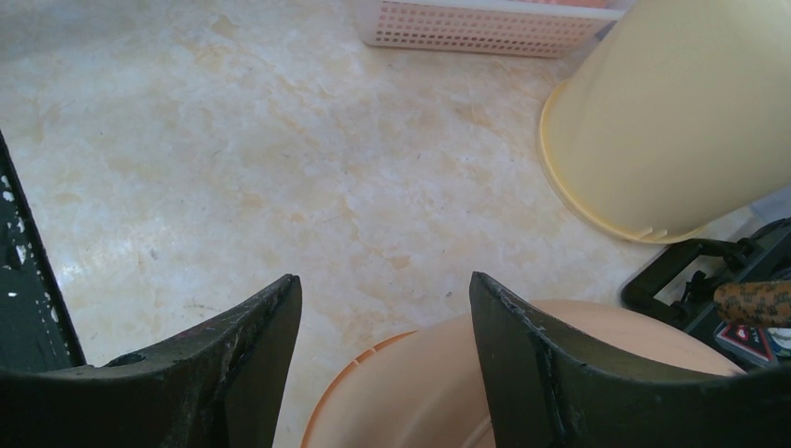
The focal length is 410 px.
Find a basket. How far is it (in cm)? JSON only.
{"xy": [504, 27], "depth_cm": 47.1}
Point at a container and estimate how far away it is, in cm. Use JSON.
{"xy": [666, 131], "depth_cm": 33.3}
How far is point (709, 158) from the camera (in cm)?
32.8
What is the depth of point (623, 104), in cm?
35.6
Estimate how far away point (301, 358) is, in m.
0.356
